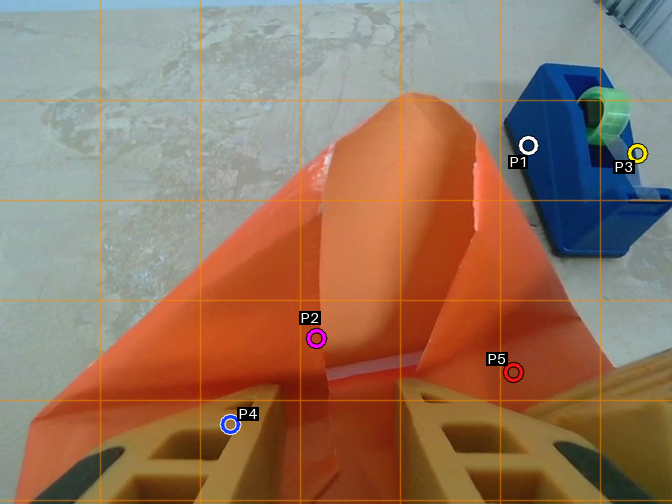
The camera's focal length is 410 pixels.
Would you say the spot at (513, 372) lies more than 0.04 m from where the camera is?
Yes.

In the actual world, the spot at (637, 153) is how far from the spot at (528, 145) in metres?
0.140

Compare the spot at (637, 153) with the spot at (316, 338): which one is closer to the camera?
spot at (316, 338)

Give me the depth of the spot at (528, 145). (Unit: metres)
0.350

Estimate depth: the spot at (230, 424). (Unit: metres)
0.072

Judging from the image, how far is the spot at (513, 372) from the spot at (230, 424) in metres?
0.072

